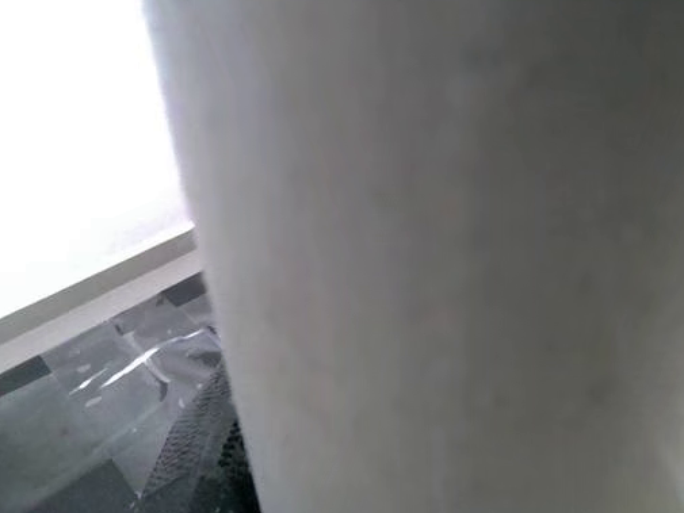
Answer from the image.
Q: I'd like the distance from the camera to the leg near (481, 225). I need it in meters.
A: I'd estimate 0.043 m.
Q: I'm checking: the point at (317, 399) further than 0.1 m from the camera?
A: no
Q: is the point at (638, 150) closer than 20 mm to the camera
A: no
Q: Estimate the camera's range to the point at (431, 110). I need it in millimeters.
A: Depth: 39 mm.
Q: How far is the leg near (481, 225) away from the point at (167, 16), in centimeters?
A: roughly 3.0 cm
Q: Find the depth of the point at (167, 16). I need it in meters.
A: Estimated at 0.045 m.
